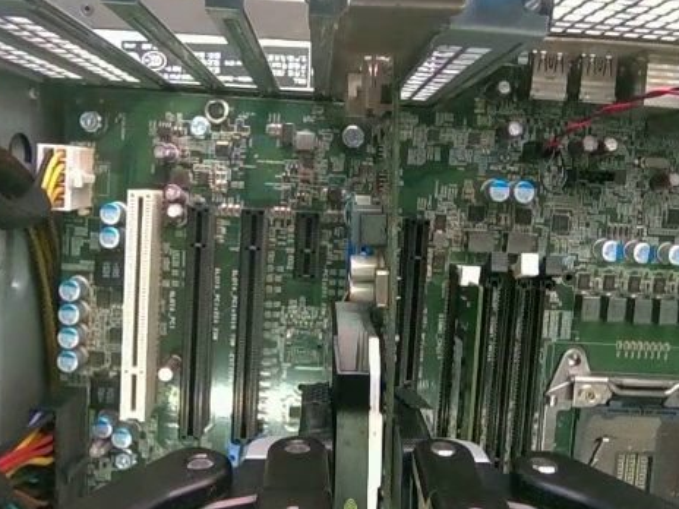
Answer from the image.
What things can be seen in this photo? A green circuit board with slots, capacitors and a processor socket, an upright card, colored wires, a metal case and black gripper fingers are in view.
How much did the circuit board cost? Can't tell from the photo.
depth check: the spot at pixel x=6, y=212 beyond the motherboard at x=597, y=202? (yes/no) no
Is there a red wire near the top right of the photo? Yes, a thin red wire runs in from the right edge there.
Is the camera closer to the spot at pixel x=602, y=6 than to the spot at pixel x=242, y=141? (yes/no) yes
